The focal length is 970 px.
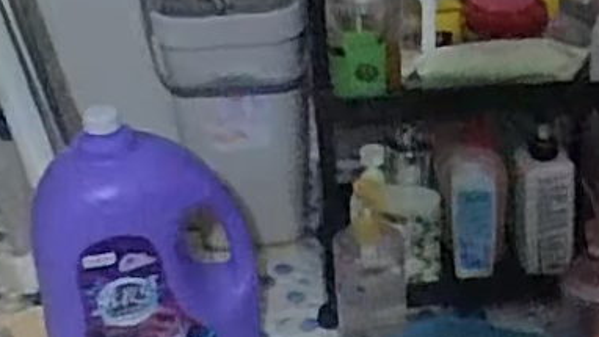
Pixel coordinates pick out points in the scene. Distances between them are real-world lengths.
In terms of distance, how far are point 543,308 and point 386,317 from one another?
21.7 centimetres

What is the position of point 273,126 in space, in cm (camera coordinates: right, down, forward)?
(-3.2, -5.4, 124.8)

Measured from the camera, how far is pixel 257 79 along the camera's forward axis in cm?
120.1

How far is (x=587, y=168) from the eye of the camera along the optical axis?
1.14 m

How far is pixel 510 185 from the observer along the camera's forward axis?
112.2 centimetres

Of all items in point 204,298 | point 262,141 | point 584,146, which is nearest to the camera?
point 204,298

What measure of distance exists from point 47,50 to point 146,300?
399 millimetres

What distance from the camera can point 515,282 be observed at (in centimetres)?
117.6

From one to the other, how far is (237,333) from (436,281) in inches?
9.66

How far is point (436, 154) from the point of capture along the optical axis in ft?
3.69

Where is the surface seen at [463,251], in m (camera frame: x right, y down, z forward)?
(0.194, 0.099, 1.141)

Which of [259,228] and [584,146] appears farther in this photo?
[259,228]

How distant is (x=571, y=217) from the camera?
1.16 m

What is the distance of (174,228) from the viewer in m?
0.98

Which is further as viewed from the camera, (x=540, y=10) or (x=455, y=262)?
(x=540, y=10)

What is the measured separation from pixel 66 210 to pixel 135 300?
11.0 centimetres

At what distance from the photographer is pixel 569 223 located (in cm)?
116.0

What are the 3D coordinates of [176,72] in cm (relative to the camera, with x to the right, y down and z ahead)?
(-14.7, -11.5, 119.1)

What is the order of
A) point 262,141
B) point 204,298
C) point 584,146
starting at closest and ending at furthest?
point 204,298, point 584,146, point 262,141

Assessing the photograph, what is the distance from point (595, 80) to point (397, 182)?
0.25 metres

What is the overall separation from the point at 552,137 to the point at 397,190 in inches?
7.56

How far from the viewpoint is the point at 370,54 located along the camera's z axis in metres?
1.03

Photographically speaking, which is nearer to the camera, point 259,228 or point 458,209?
point 458,209
